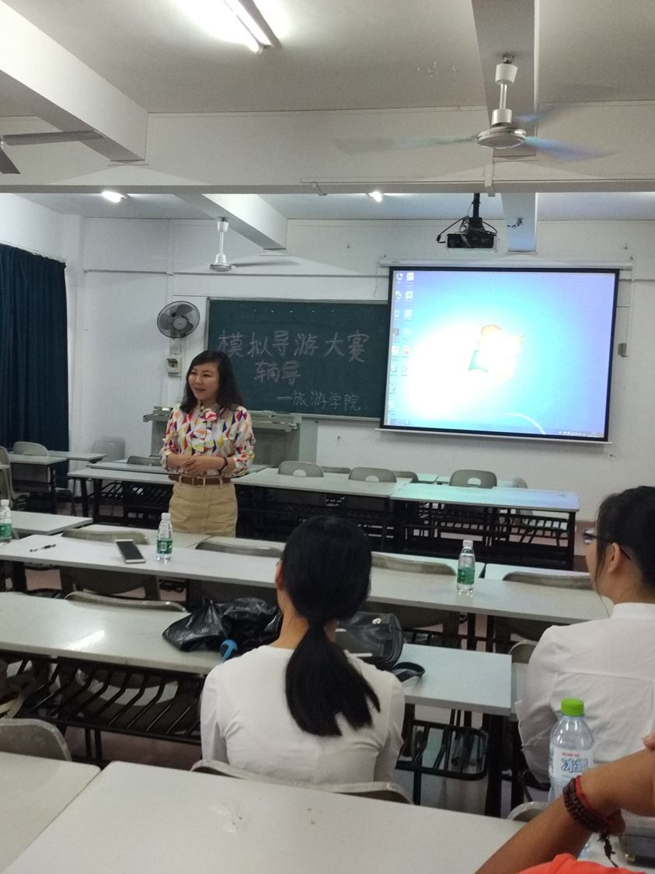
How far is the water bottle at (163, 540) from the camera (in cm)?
398.6
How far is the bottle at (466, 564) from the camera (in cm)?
346.0
